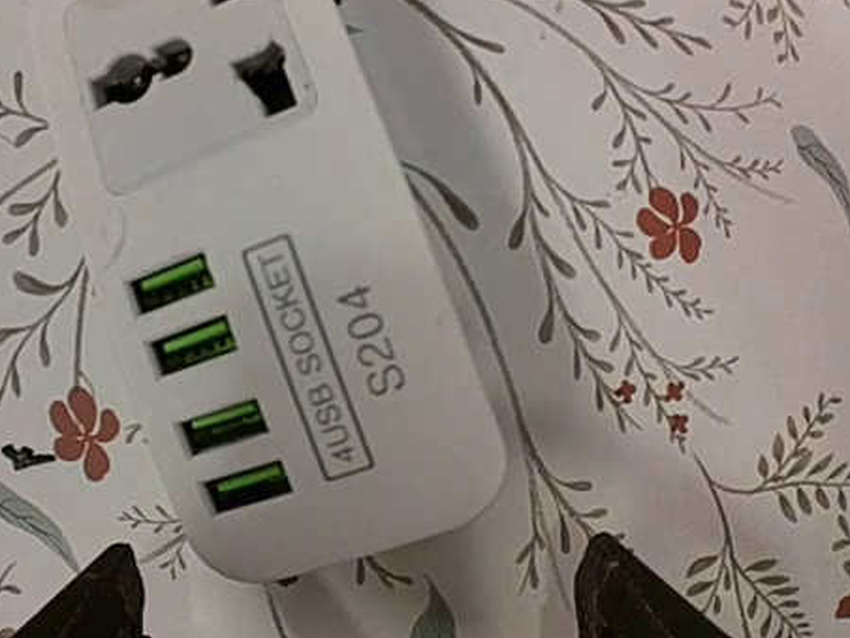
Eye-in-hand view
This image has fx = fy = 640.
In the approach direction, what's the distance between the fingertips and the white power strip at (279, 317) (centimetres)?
It's 1.2 centimetres.
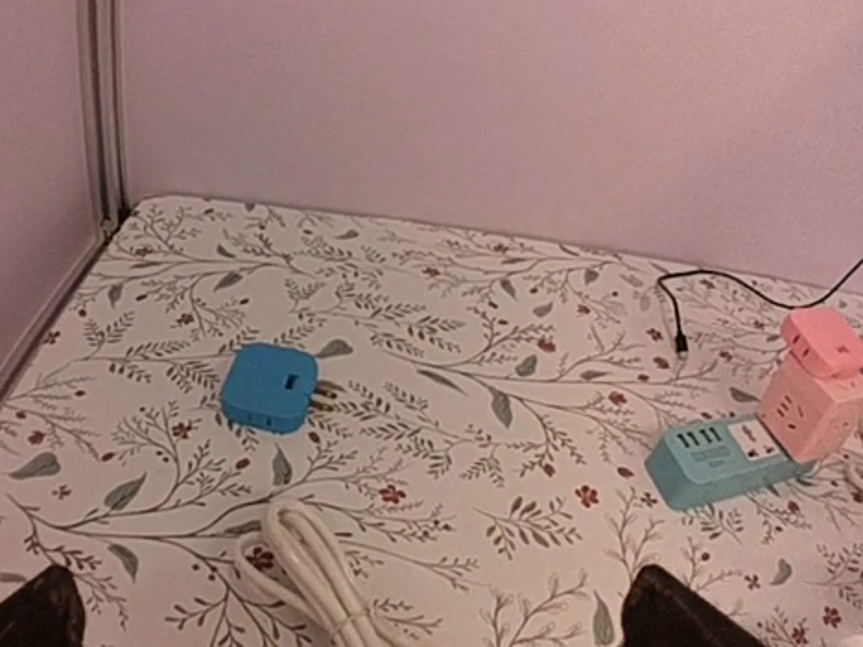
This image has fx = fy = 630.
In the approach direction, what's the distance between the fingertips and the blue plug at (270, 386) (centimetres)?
It's 28.0 centimetres.
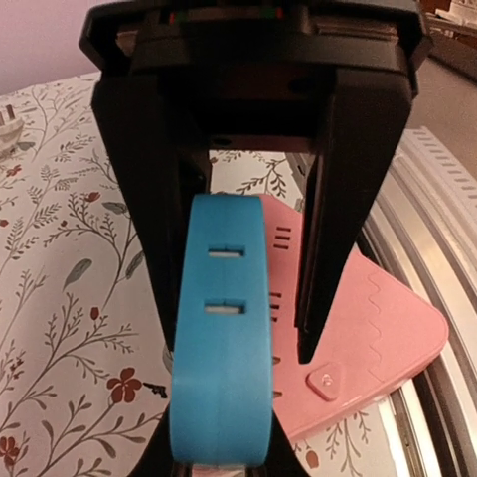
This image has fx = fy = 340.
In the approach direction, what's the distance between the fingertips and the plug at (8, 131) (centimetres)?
It's 25.0 centimetres.
